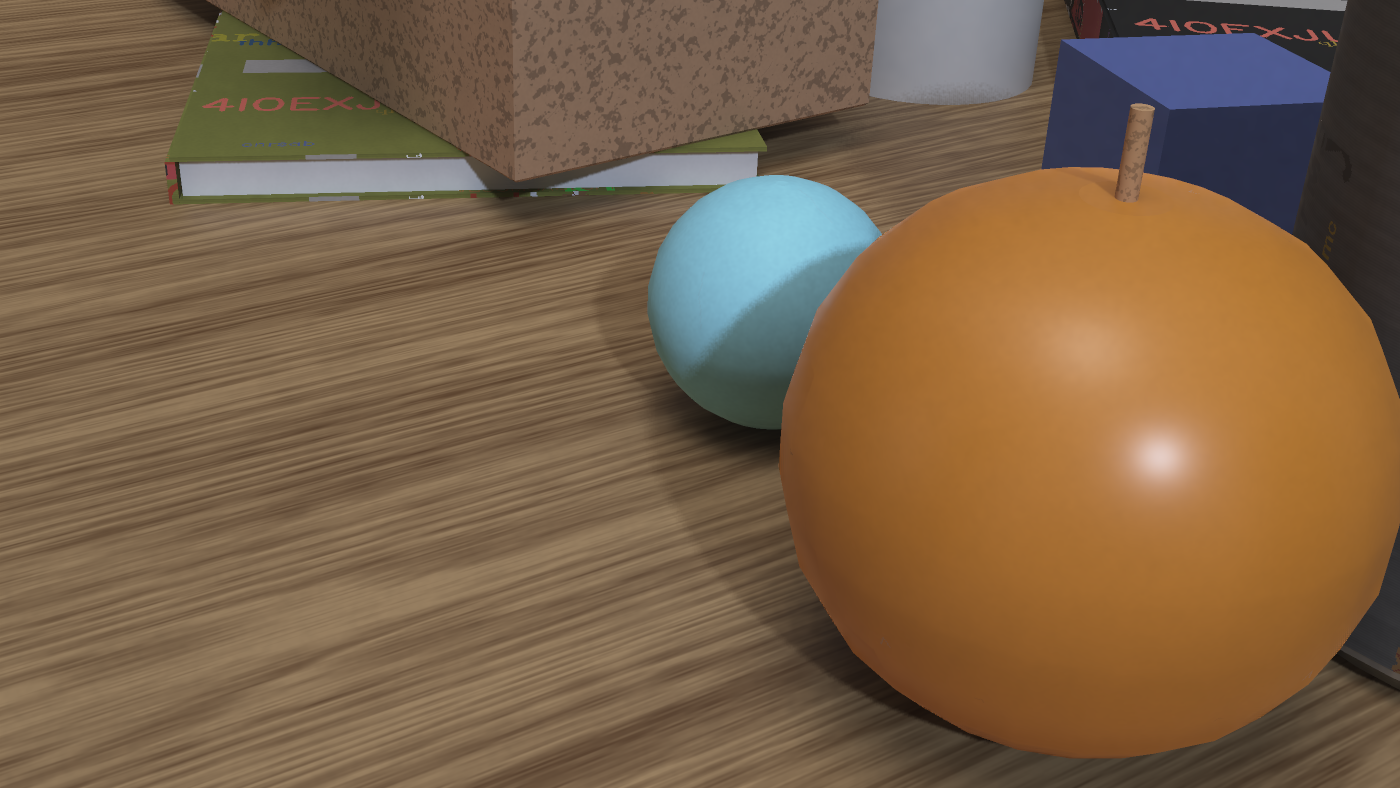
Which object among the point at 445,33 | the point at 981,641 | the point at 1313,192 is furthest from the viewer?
the point at 445,33

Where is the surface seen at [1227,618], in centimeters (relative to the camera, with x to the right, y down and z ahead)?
(5.2, 2.2, 15.5)

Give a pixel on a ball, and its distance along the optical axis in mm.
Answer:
[749, 289], 231 mm

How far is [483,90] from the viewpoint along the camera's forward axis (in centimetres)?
31.6

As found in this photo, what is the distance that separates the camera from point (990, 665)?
0.163 metres

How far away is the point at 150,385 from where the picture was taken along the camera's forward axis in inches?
10.21

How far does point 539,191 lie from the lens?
339mm

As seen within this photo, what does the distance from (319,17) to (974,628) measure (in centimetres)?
26.3

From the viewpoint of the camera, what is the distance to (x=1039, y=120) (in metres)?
0.397

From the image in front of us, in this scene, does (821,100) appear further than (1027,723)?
Yes

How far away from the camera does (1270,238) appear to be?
0.554ft

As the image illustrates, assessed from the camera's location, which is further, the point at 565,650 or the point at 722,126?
the point at 722,126

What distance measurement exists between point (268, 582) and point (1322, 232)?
0.144m

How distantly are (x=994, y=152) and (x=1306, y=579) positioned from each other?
0.231m

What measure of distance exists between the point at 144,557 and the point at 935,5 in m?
0.251

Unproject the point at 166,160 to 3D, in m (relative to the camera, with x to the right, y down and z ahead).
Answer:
(-0.109, -0.048, 0.323)

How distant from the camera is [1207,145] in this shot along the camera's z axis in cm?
27.8

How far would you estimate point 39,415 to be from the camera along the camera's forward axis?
9.82 inches
